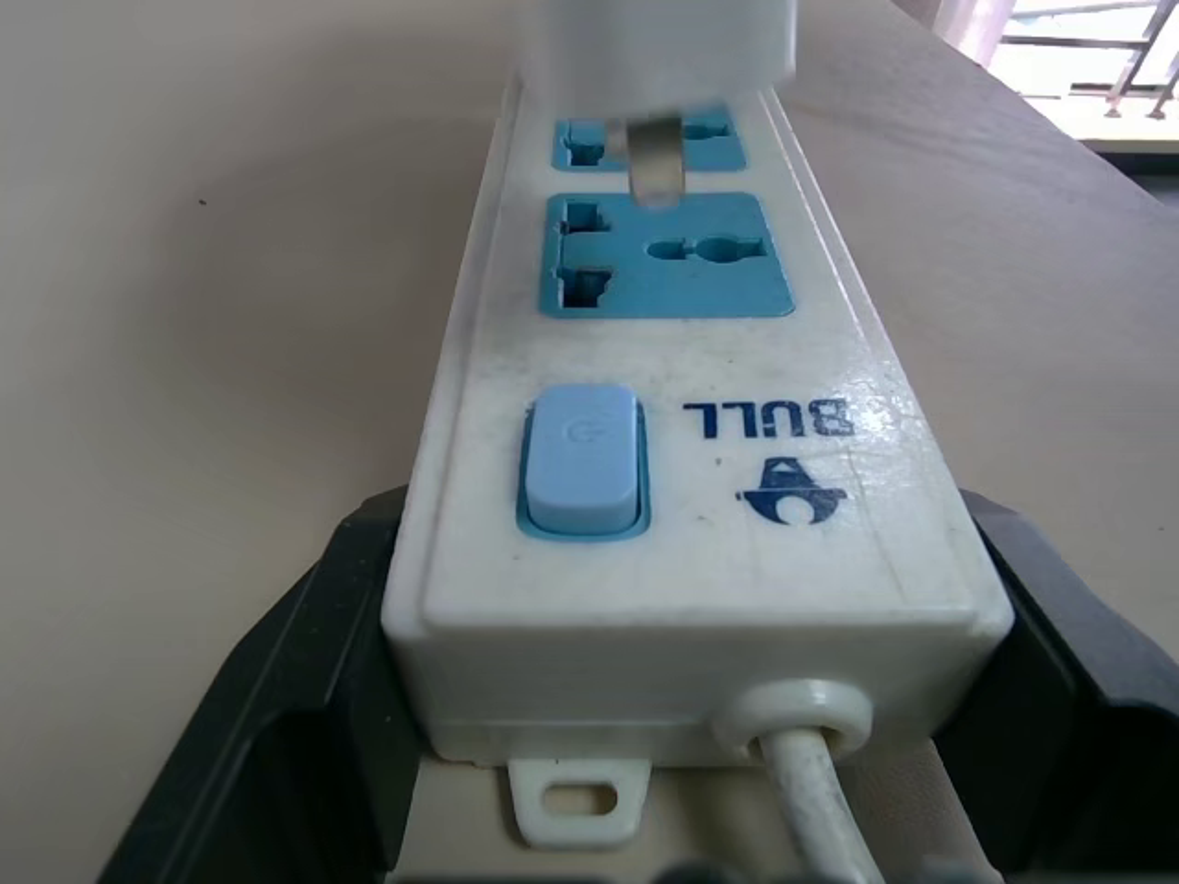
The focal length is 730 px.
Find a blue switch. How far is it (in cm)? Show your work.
Location: (584, 459)
Edges: (527, 460), (638, 460)
Apparent size = 638 - 527 = 111 px
Real size ≈ 1.1 cm
Distance = focal length * real size / apparent size = 730 * 1.1 / 111 = 7.2 cm
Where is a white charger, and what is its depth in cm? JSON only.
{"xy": [654, 45], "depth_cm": 6.3}
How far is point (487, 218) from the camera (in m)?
0.118
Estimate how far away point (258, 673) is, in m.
0.063
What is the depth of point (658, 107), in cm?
6.9
